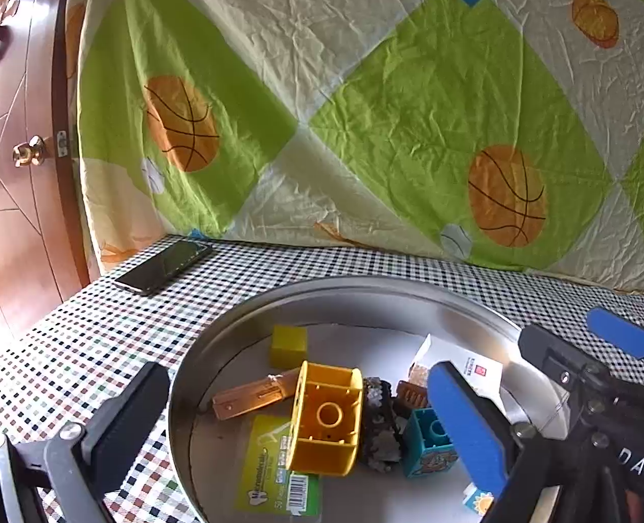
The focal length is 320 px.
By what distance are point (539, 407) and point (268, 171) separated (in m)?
0.450

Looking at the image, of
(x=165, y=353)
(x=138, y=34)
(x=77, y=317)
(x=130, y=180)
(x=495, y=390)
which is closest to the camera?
(x=495, y=390)

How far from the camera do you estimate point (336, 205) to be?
0.476m

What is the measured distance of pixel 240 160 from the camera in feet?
1.474

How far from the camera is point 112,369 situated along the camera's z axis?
0.231 m

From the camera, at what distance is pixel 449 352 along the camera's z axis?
244 mm

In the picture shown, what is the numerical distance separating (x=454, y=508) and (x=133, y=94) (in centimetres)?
65.4

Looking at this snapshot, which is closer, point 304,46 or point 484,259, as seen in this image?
point 304,46

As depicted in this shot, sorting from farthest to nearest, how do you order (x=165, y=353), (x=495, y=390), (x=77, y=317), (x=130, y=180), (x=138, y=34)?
(x=130, y=180) → (x=138, y=34) → (x=77, y=317) → (x=165, y=353) → (x=495, y=390)

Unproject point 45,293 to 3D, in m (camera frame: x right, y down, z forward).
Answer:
(-0.723, 0.075, 0.578)

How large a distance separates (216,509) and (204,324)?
21.3cm

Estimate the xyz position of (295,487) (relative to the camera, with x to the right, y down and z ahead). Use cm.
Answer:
(-1.2, 12.0, 13.5)

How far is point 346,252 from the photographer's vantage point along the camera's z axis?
1.644 ft

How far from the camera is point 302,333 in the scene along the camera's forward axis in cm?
25.3

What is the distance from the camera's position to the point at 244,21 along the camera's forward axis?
1.130 ft

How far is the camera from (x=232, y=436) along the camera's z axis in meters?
0.181

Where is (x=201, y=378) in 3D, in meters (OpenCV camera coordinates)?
(-0.086, 0.084, 0.202)

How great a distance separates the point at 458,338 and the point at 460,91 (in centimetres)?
32.3

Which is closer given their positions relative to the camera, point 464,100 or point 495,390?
point 495,390

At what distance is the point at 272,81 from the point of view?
395 mm

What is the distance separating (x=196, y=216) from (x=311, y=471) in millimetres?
445

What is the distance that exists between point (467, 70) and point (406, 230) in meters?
0.268
